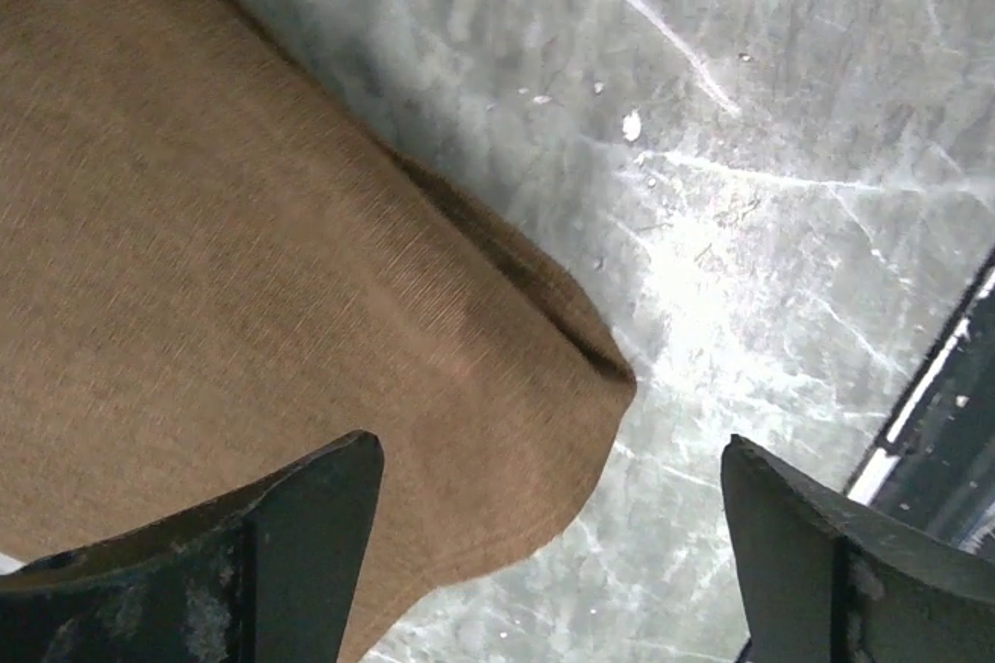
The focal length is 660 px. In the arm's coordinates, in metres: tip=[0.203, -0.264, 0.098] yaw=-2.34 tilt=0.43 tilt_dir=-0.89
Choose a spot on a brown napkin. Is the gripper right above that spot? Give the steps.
Brown napkin: at (229, 292)
Where the gripper would land: (544, 319)
Offset right in the picture: about -0.100 m
Offset up in the picture: about 0.010 m
Picture right, in the arm's axes = (cos(yaw), sin(yaw)) = (cos(-2.34), sin(-2.34)) = (-0.696, -0.718)
Picture up, in the arm's axes = (-sin(yaw), cos(yaw)) = (0.718, -0.696)
Move = offset right * picture right + offset up * picture up = -0.100 * (-0.696, -0.718) + 0.010 * (0.718, -0.696) = (0.077, 0.065) m
Target = tip + move = (0.203, -0.264) + (0.077, 0.065) = (0.280, -0.199) m
Distance to move = sqrt(0.077^2 + 0.065^2) = 0.101 m
Lined up (within 0.02 m)? 0.101 >= 0.02, so no
